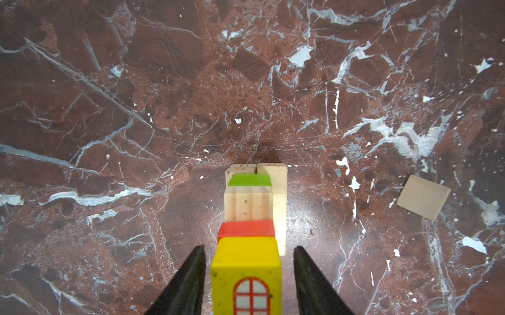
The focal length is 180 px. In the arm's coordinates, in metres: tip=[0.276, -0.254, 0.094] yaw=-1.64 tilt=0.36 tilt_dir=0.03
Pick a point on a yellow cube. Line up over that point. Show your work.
Yellow cube: at (246, 277)
Spot straight below the gripper: (249, 259)
Gap right in the picture ≈ -0.001 m
Gap up in the picture ≈ 0.007 m (measured parallel to the ground, though from here the point appears below the landing spot)
Picture right, in the arm's axes = (cos(yaw), sin(yaw)) = (cos(-1.64), sin(-1.64)) = (-0.069, -0.998)
Picture up, in the arm's axes = (-sin(yaw), cos(yaw)) = (0.998, -0.069)
Move = gap right × picture right + gap up × picture up = -0.001 × (-0.069, -0.998) + 0.007 × (0.998, -0.069) = (0.007, 0.001) m
Target = tip + move = (0.276, -0.254) + (0.007, 0.001) = (0.283, -0.253) m
Distance to move = √(0.007² + 0.001²) = 0.007 m
Lined up already (within 0.02 m)? 0.007 < 0.02, so yes
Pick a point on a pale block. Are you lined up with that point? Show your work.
Pale block: at (276, 169)
Spot straight below the gripper: (249, 259)
Gap right in the picture ≈ 0.020 m
Gap up in the picture ≈ 0.034 m
Picture right, in the arm's axes = (cos(yaw), sin(yaw)) = (cos(-1.64), sin(-1.64)) = (-0.069, -0.998)
Picture up, in the arm's axes = (-sin(yaw), cos(yaw)) = (0.998, -0.069)
Move = gap right × picture right + gap up × picture up = 0.020 × (-0.069, -0.998) + 0.034 × (0.998, -0.069) = (0.033, -0.022) m
Target = tip + move = (0.276, -0.254) + (0.033, -0.022) = (0.309, -0.276) m
Distance to move = √(0.033² + (-0.022)²) = 0.040 m
Lined up (within 0.02 m)? 0.040 ≥ 0.02, so no
